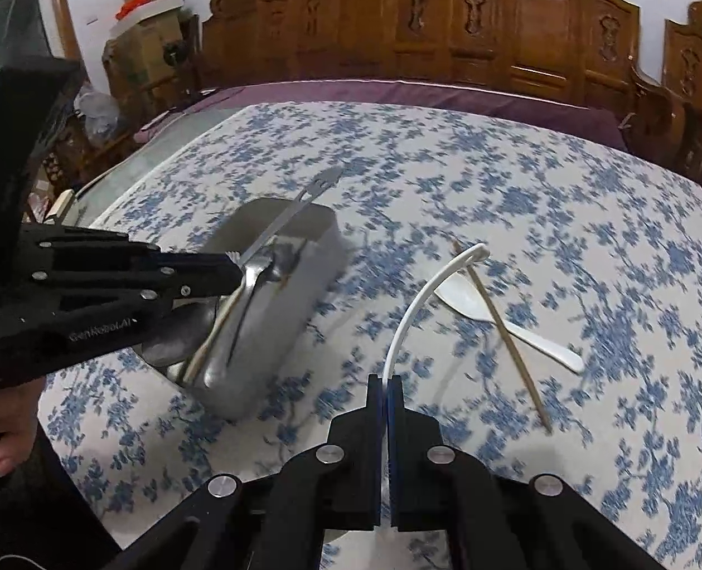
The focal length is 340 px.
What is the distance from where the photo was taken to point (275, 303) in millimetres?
256

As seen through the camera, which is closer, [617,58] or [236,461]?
[236,461]

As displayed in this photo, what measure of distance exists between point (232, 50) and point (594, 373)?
2028 mm

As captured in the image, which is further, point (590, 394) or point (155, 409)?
point (155, 409)

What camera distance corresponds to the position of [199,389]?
21.6 centimetres

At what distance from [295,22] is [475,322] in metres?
1.62

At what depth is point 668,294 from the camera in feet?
0.82

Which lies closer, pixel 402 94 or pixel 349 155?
pixel 349 155

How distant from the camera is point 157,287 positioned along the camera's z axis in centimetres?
13.2

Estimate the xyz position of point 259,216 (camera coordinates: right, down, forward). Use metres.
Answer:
(-0.103, -0.077, 0.372)

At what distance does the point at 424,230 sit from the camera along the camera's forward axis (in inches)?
14.24

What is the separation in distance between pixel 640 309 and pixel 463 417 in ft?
0.71

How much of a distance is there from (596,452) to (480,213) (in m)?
0.28

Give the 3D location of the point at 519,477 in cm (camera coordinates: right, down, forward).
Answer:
(11.2, 13.1, 18.6)

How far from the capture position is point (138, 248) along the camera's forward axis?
0.16 meters

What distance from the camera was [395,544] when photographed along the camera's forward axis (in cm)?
17.4

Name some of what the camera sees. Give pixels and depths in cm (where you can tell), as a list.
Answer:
- small white spoon (503, 322): 26.5 cm
- large white plastic spoon (425, 288)
- round table (637, 272): 27.8 cm

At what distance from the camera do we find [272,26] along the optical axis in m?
1.29
